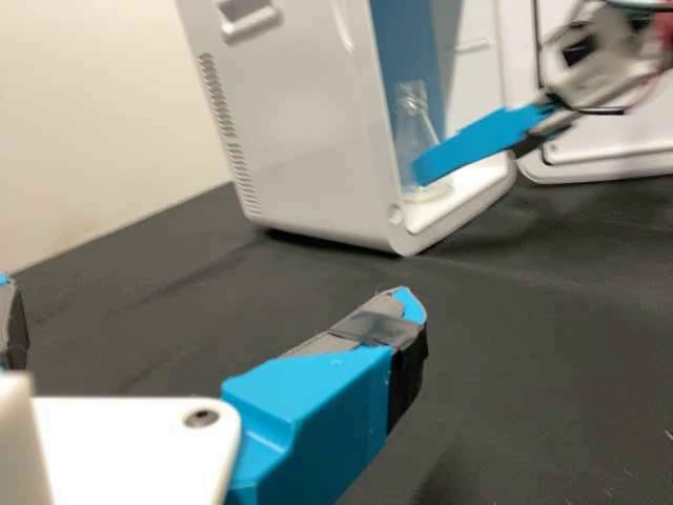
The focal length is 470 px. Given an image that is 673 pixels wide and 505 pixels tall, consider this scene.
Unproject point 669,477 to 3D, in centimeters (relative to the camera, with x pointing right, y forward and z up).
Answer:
(15.5, 22.0, -10.3)

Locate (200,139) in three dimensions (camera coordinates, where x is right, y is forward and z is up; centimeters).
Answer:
(-30.2, 106.9, 26.0)

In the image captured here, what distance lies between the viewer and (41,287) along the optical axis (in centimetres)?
69.4

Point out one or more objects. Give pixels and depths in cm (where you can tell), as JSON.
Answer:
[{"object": "incubator", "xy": [304, 117], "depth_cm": 48.1}, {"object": "flask", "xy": [413, 130]}]

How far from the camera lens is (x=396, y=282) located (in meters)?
0.451

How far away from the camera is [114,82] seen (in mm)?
938

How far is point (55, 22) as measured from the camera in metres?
0.862

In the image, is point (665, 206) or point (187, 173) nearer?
point (665, 206)

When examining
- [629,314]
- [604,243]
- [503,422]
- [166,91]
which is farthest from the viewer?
[166,91]

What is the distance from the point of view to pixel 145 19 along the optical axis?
0.960m

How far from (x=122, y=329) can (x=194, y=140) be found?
661mm

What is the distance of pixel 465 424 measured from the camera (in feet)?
0.898

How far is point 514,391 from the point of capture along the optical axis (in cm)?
28.9

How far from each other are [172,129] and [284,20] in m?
0.656

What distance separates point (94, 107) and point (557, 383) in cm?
94.4

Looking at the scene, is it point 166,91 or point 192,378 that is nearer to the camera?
point 192,378

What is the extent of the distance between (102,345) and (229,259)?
19.1 cm

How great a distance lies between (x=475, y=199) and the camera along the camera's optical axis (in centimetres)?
55.4
